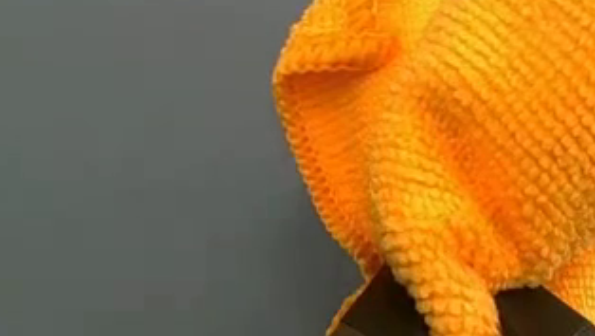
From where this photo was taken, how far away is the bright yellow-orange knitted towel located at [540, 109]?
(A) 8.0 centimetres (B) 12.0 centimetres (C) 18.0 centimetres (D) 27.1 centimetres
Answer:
A
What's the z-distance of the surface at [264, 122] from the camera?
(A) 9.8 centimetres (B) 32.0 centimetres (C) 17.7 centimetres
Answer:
C
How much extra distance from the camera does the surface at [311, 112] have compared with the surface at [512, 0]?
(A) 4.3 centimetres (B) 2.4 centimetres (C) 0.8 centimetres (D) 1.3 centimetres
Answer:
B
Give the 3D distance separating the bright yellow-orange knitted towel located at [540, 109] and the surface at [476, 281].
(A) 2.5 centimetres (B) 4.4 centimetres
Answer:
A
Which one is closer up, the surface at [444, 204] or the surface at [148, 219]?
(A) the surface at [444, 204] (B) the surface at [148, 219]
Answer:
A
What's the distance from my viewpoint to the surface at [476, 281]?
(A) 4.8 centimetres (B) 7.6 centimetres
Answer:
B
